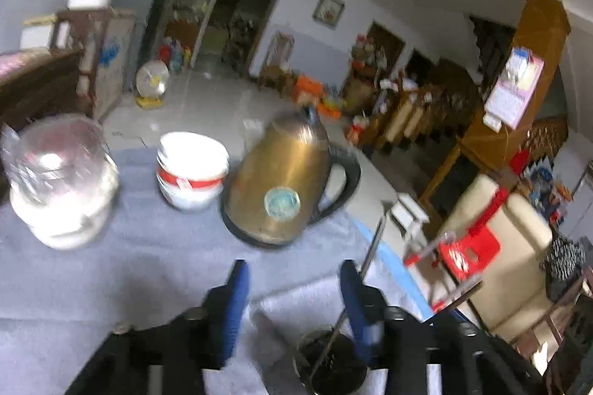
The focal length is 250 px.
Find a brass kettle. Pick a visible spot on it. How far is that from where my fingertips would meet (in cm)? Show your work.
Where the fingertips would meet: at (291, 267), depth ≈ 13.1 cm
Brass kettle: at (271, 199), depth ≈ 37.0 cm
Ahead = object depth - fingertip depth = 37.0 - 13.1 = 23.9 cm
Right of the fingertips ≈ -3.0 cm
Down from the fingertips ≈ -3.9 cm
Straight-line distance = √(ahead² + right² + down²) = √(23.9² + (-3.0)² + (-3.9)²) = 24.4 cm
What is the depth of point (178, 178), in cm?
35.2
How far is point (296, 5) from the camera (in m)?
3.375
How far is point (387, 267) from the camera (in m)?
0.505
